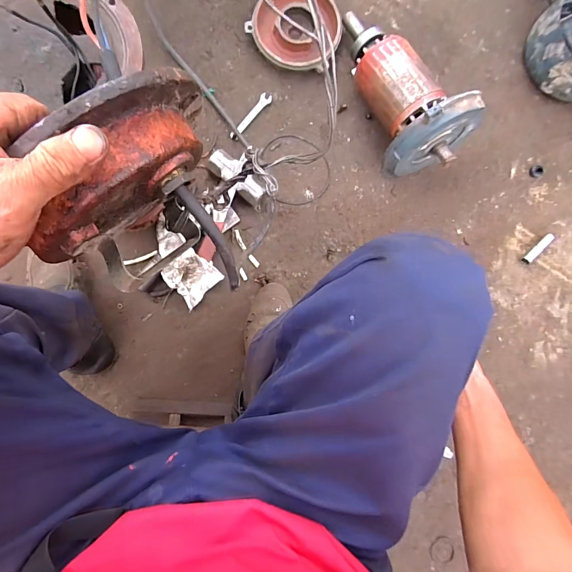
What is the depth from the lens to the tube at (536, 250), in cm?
76.0
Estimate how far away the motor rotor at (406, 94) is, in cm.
68.1
